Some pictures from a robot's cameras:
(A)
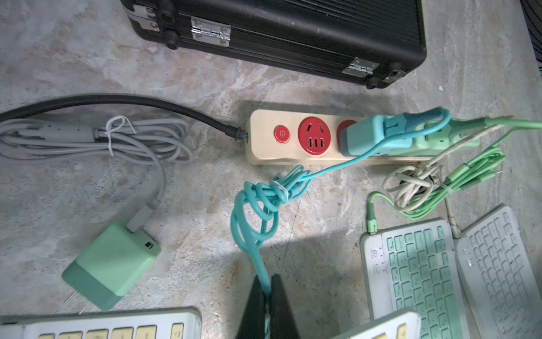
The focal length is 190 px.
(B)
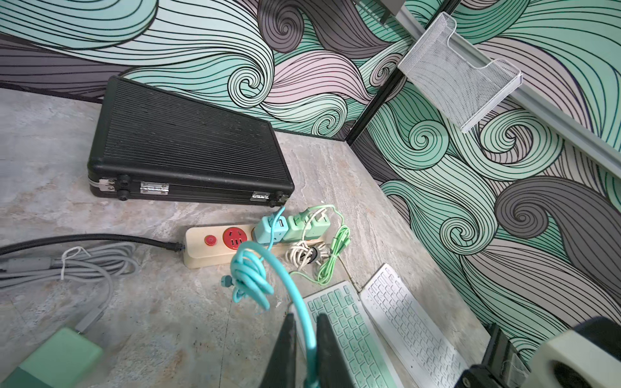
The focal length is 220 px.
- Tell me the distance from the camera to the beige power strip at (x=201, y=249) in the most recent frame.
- ~11.7 in.
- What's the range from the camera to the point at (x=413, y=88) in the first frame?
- ~11.2 in.
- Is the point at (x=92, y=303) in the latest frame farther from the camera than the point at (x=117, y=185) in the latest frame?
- No.
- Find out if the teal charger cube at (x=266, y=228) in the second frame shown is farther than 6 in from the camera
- Yes.
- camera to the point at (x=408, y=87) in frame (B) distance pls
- ~29.4 in.
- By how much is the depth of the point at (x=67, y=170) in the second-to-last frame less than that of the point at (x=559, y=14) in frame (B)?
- 13.1 in.
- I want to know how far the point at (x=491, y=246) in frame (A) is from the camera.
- ~11.2 in.
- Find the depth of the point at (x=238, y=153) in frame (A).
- ~7.8 in.
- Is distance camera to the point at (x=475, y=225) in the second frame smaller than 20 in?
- No.
